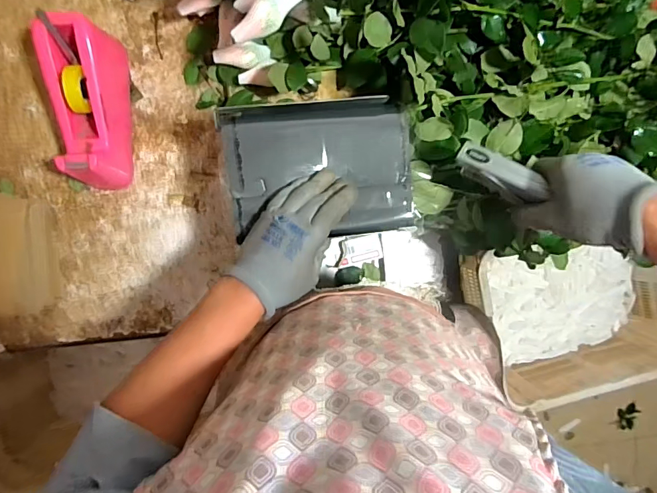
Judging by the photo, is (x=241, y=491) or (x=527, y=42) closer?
(x=241, y=491)

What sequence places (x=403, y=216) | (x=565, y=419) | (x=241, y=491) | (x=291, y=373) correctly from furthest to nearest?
1. (x=565, y=419)
2. (x=403, y=216)
3. (x=291, y=373)
4. (x=241, y=491)

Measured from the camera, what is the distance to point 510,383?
131.7cm

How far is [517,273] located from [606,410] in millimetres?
764

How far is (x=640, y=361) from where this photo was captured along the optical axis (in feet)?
4.25

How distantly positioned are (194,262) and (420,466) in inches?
18.99

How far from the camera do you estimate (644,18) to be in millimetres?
656

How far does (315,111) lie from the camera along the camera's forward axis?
50.8cm

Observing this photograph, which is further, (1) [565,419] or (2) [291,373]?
(1) [565,419]

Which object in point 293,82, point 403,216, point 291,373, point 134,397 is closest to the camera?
point 291,373

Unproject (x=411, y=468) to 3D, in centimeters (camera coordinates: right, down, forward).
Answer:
(4.4, 11.7, 22.9)

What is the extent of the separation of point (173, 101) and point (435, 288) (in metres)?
0.47

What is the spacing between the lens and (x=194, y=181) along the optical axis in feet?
2.06

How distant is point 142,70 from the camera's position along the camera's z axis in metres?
0.61

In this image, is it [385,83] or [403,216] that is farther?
[385,83]

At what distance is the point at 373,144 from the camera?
50.1cm

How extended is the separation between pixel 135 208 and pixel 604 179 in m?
0.57

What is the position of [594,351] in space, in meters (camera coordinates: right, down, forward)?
(0.861, 0.339, 1.411)

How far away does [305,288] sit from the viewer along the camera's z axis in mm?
462

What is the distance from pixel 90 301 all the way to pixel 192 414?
0.31 meters

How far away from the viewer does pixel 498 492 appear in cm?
22.1

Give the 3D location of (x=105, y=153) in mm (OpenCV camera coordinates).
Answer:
(-279, -116, 546)

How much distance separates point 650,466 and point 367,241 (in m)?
1.69
